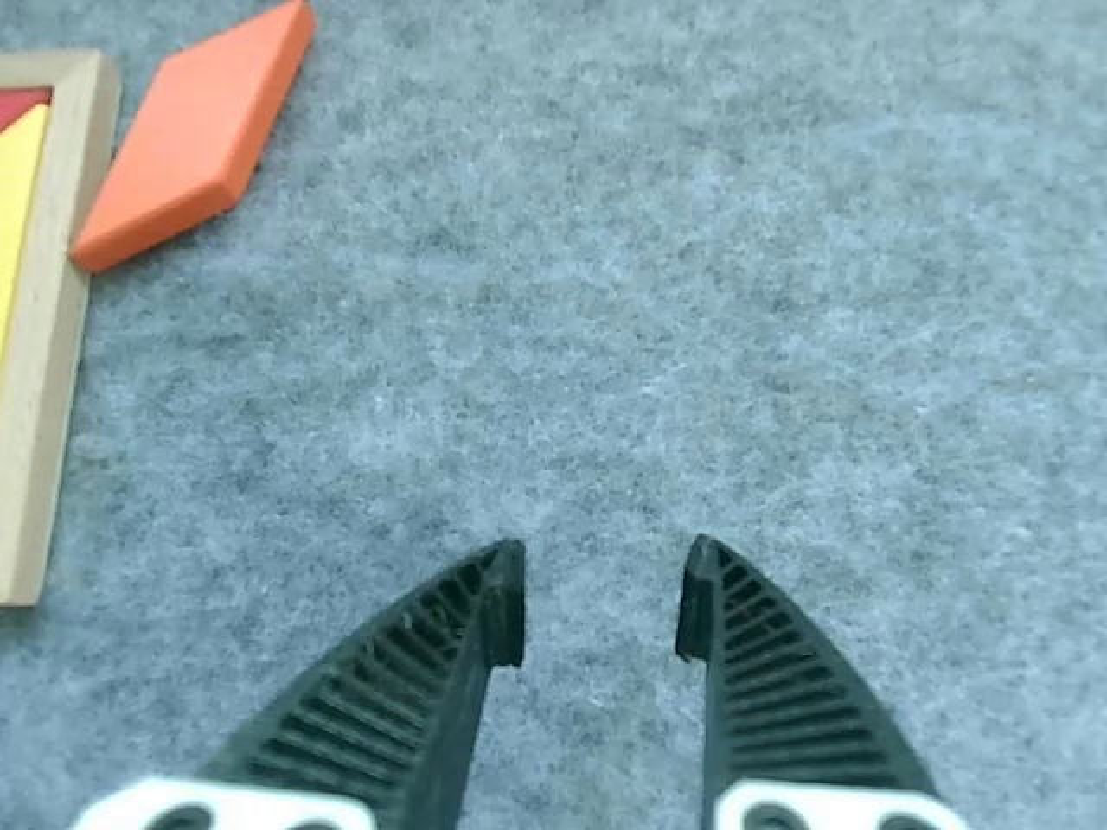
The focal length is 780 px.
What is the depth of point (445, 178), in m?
0.169
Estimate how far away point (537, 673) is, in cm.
14.1
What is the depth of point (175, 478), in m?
0.154
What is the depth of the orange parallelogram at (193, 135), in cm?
16.9
